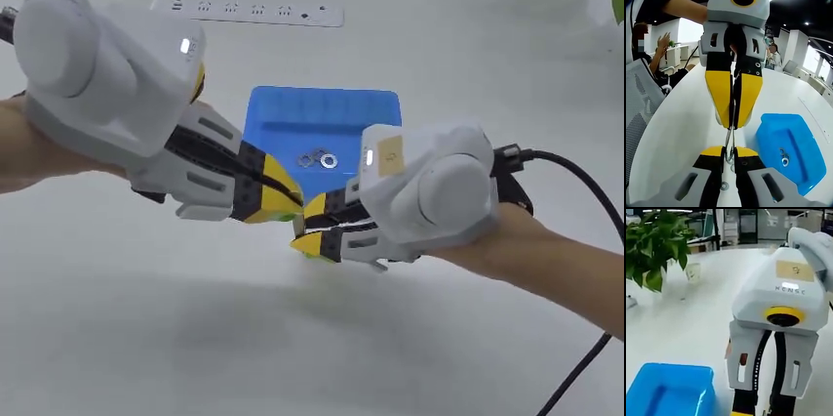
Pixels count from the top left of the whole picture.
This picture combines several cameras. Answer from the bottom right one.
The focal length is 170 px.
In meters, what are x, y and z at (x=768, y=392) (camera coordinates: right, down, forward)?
(0.056, 0.119, 0.234)

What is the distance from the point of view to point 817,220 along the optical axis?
5.129m

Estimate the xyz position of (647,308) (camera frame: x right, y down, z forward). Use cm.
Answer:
(-29.7, -2.4, 58.1)

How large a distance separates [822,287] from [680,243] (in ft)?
1.663

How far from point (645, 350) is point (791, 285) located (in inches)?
14.46

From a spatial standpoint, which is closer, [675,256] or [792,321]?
[792,321]

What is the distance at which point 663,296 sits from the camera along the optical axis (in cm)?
66.2

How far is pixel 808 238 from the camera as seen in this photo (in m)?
0.114

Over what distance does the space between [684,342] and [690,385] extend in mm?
141

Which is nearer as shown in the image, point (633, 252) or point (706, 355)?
point (706, 355)

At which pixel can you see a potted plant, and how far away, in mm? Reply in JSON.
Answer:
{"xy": [646, 246], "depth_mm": 429}

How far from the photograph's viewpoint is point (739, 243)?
626.1 centimetres

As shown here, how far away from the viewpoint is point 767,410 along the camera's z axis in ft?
0.679

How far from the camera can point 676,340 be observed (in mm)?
384

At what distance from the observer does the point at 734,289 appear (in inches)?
24.96

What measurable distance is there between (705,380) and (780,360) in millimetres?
124

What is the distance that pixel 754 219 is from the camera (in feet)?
18.999

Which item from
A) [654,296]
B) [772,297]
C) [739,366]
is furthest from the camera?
[654,296]
